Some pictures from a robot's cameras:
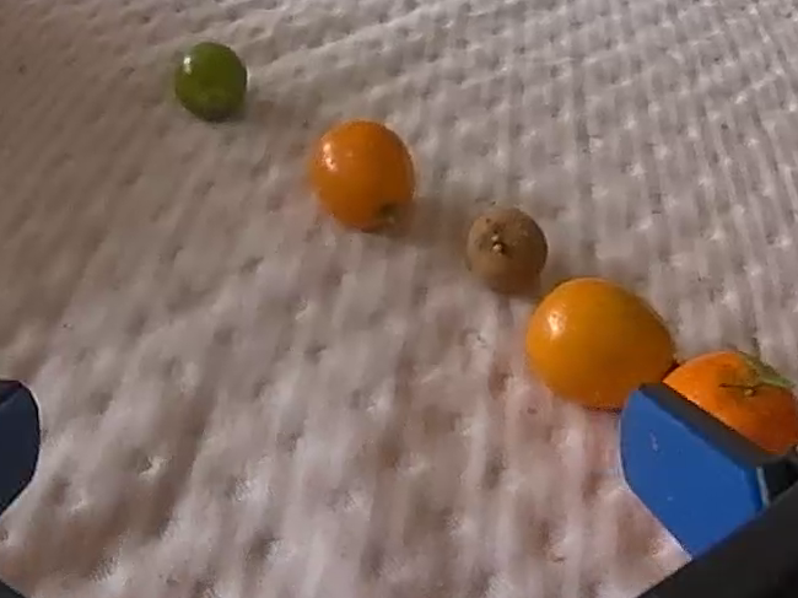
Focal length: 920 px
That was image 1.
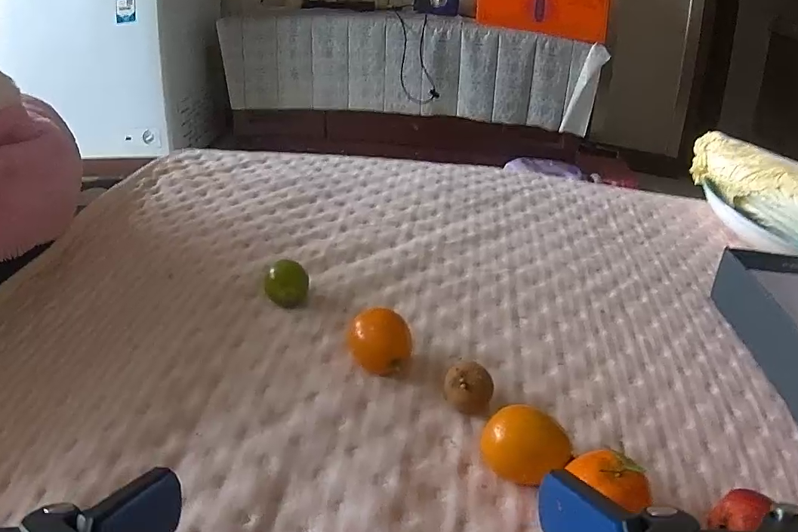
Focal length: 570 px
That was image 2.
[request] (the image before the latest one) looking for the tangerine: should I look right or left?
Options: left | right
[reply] right
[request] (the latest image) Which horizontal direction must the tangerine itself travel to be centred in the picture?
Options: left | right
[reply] left
